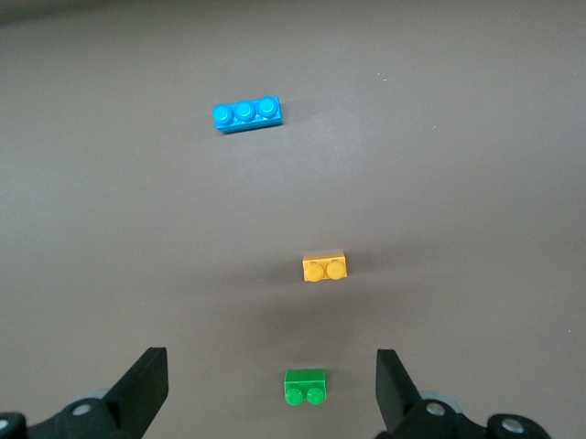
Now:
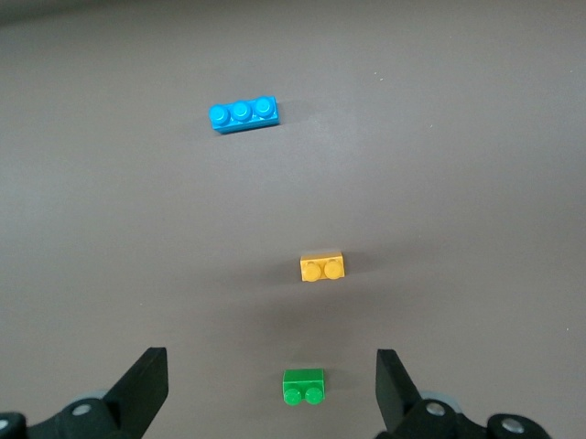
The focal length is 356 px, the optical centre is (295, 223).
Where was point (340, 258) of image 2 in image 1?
[342, 258]
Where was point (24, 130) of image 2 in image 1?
[27, 128]
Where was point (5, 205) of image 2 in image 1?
[7, 203]
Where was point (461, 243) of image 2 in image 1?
[463, 244]
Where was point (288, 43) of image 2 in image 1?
[292, 43]
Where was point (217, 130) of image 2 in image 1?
[220, 130]
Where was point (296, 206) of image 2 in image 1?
[298, 206]
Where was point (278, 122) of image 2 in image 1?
[281, 122]
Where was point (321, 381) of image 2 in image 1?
[323, 382]
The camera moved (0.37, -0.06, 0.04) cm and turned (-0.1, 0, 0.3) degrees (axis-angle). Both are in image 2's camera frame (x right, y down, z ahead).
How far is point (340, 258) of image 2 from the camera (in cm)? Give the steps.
In image 1: (342, 258)
Lens distortion: small
With the camera's turn undone = (342, 258) rotated by (0.1, 0, -0.3) degrees = (342, 257)
Parallax in x = 342 - 340 = 2 px, too small to triangulate
Depth ≈ 51.9 cm
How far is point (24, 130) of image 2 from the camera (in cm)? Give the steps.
In image 1: (27, 128)
Lens distortion: small
With the camera's turn undone = (27, 128) rotated by (0.1, 0, -0.3) degrees = (26, 129)
Parallax in x = 26 - 24 = 2 px, too small to triangulate
Depth ≈ 55.0 cm
